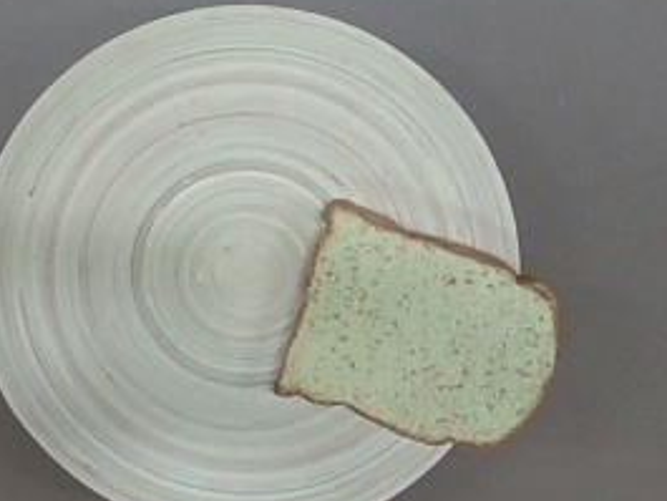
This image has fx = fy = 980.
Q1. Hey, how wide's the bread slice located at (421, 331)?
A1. Roughly 13.8 cm.

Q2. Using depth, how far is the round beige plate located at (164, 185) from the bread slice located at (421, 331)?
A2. Roughly 16.4 cm.

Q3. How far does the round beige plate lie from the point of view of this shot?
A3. 54.9 cm.

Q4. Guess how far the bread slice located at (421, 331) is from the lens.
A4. The bread slice located at (421, 331) sits about 53.4 cm away.

